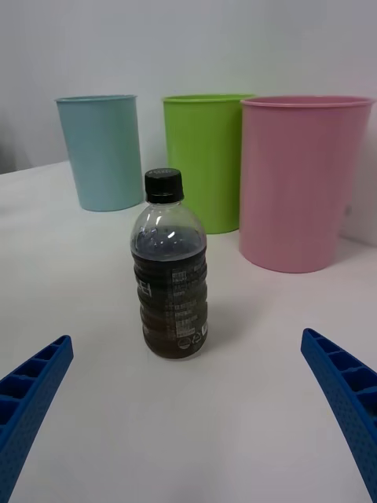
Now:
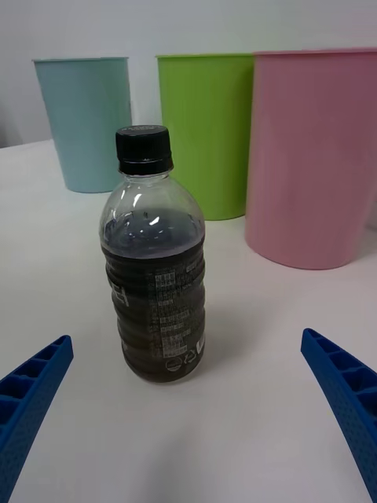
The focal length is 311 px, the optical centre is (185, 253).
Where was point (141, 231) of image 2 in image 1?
[162, 242]
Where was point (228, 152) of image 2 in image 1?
[223, 177]
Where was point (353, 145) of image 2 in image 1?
[320, 173]
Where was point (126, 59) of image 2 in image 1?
[135, 97]
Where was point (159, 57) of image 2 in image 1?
[164, 101]
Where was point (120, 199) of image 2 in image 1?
[147, 219]
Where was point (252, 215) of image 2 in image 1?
[245, 229]
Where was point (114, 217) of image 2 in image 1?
[143, 232]
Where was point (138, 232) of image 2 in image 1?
[159, 243]
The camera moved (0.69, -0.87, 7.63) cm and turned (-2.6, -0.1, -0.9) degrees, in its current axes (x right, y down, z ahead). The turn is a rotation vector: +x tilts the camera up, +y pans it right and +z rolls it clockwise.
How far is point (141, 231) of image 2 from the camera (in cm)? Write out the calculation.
Same point in image 1: (162, 242)
Lens distortion: small
With the camera's turn undone = (162, 242) rotated by (2.6, 0.1, 0.9) degrees = (163, 227)
Shift in x = 163 − 141 = 22 px
Pixels from centre = 163 − 185 = -22 px
Depth = (focal length × move right − pixels from centre × move ahead) / shift = (311 × 0.69 − (-22) × 7.63) / 22 = (214.59 − (-167.86)) / 22 = 382.45 / 22 = 17.4 cm
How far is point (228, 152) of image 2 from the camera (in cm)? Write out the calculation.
Same point in image 1: (223, 177)
Lens distortion: small
With the camera's turn undone = (223, 177) rotated by (2.6, 0.1, 0.9) degrees = (225, 162)
Shift in y = 162 − 152 = 10 px
Pixels from centre = 162 − 253 = -91 px
Depth = (focal length × move down − pixels from centre × move ahead) / shift = (311 × (-0.87) − (-91) × 7.63) / 10 = (-270.57 − (-694.33)) / 10 = 423.76 / 10 = 42.4 cm
